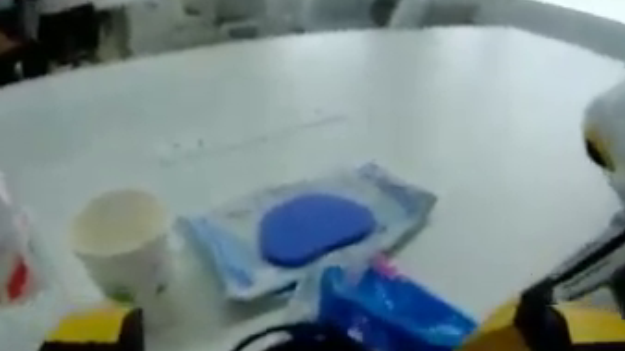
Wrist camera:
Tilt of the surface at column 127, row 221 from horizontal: 11 degrees
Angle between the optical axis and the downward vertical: 59 degrees
